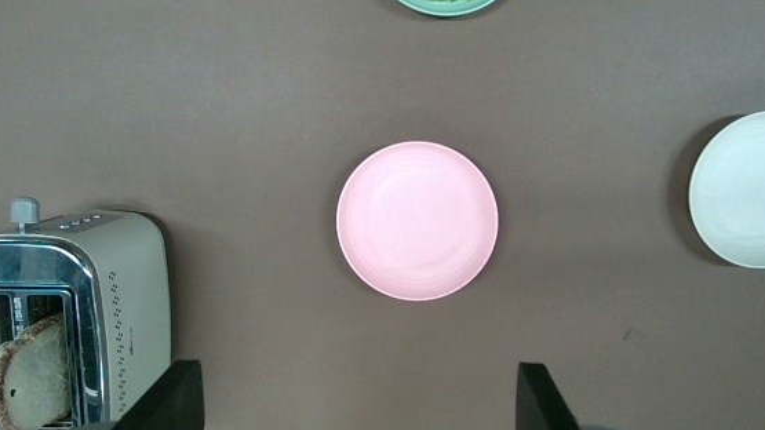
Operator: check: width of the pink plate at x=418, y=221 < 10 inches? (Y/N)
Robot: Y
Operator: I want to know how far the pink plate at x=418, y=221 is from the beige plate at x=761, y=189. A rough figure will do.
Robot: 17 inches
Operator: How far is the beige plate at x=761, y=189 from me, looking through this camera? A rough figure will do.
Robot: 26 inches
